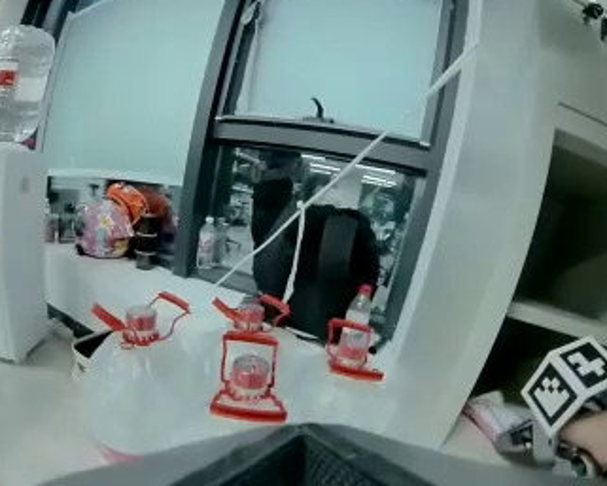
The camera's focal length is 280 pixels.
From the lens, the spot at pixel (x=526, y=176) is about 263 millimeters away.
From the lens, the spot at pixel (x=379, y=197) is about 1054 millimeters away.
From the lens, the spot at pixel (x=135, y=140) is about 1354 millimeters away.
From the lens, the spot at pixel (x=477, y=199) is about 412 millimeters away.
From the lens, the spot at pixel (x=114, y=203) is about 1218 millimeters away.
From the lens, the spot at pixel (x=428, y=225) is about 936 millimeters away.
